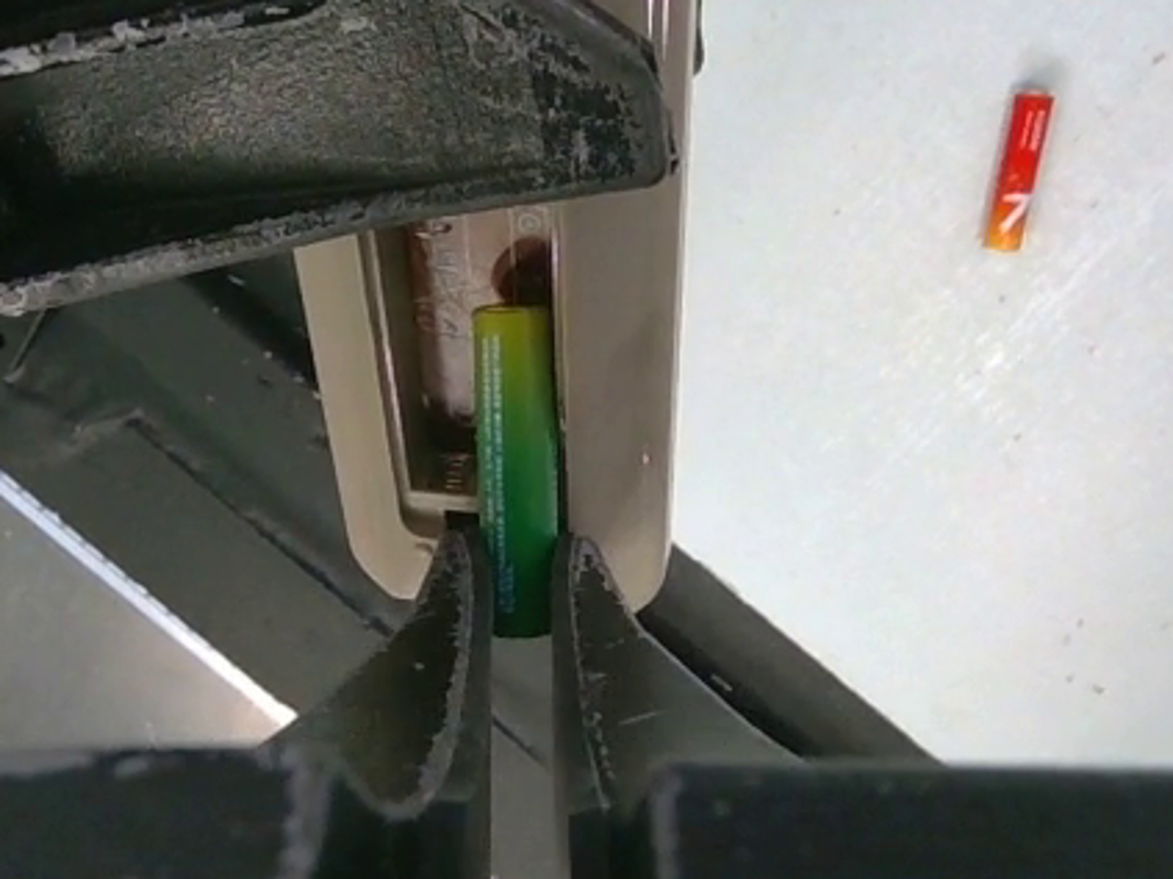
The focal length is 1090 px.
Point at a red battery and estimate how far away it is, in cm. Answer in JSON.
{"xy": [1032, 106], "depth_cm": 29.5}
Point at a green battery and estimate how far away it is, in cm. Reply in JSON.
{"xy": [514, 336], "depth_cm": 13.1}
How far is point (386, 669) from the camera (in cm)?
9.6
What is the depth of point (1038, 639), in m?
0.352
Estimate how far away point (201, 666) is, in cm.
43.7
